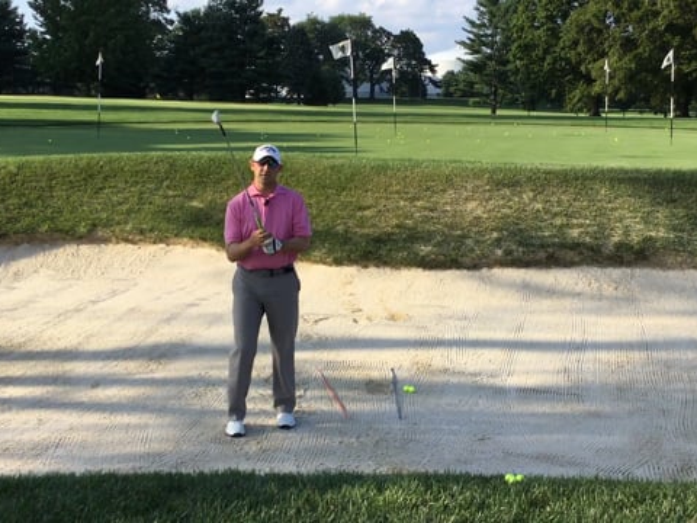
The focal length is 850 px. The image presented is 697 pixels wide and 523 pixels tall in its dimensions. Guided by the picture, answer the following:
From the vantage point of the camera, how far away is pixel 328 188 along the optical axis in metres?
9.66

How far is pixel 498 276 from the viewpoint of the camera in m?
7.68

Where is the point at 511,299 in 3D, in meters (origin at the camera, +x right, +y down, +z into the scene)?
(1.41, 0.33, 7.34)

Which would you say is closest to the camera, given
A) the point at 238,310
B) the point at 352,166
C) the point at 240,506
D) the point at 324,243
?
the point at 240,506

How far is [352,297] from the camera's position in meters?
7.55

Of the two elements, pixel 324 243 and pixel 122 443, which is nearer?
pixel 122 443

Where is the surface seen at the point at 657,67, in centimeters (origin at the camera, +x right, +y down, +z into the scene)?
(1928, -1211, 5293)

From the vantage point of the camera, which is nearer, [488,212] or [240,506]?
[240,506]

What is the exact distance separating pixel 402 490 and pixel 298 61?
75.6 metres

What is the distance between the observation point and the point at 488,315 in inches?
277

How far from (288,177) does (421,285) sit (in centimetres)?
300

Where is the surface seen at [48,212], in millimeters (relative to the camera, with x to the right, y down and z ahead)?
(-3259, -529, 9309)

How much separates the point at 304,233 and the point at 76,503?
1.84 m

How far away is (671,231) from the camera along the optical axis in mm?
8211

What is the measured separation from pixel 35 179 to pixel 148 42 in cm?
6584

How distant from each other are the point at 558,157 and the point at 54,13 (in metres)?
66.1

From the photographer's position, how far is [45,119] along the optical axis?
27.5 m

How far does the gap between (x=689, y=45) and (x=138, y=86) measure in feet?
142

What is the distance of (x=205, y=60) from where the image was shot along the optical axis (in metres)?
72.0

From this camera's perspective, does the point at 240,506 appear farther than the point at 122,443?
No

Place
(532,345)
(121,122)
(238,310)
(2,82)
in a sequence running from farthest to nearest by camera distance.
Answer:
(2,82) → (121,122) → (532,345) → (238,310)

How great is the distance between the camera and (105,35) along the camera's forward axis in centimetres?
6937

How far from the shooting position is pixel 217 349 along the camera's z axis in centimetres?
656
